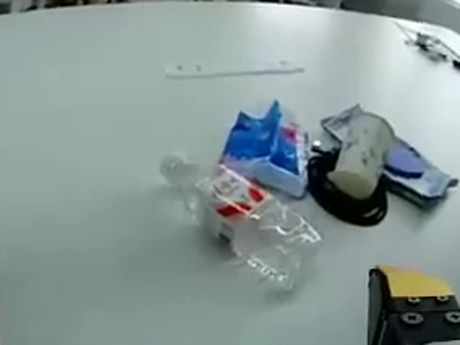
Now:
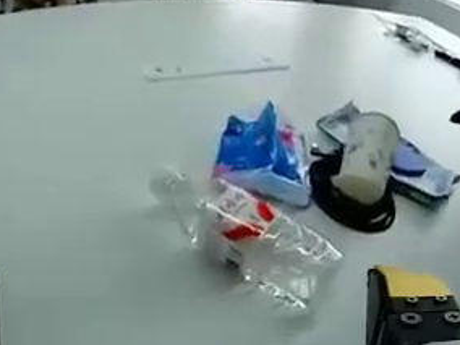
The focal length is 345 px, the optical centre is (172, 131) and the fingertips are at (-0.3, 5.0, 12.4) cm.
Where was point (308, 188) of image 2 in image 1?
[304, 181]
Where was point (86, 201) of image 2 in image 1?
[102, 180]
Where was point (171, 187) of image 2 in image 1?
[175, 170]
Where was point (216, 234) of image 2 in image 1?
[213, 212]
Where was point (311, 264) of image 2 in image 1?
[295, 244]
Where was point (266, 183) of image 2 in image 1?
[265, 173]
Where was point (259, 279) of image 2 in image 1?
[248, 255]
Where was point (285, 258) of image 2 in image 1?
[269, 236]
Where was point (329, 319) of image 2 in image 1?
[313, 297]
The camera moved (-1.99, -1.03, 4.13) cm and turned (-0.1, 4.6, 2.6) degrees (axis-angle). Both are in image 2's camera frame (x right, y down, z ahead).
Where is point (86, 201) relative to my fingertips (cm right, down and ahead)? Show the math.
Same point in image 1: (102, 180)
Lens distortion: too large to triangulate
Estimated depth ~ 32.9 cm
Right of the camera ~ -8.5 cm
Down from the camera ~ 7.0 cm
From the fingertips = (right, down, depth) - fingertips = (-8.5, 7.0, 32.9) - (-0.3, 5.0, 12.4) = (-8.2, 2.0, 20.5) cm
Between the fingers? no
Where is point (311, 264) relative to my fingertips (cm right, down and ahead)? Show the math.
Same point in image 1: (295, 244)
Lens distortion: too large to triangulate
Estimated depth ~ 22.5 cm
Right of the camera ~ 10.3 cm
Down from the camera ~ 9.8 cm
From the fingertips = (right, down, depth) - fingertips = (10.3, 9.8, 22.5) - (-0.3, 5.0, 12.4) = (10.6, 4.8, 10.1) cm
Between the fingers? no
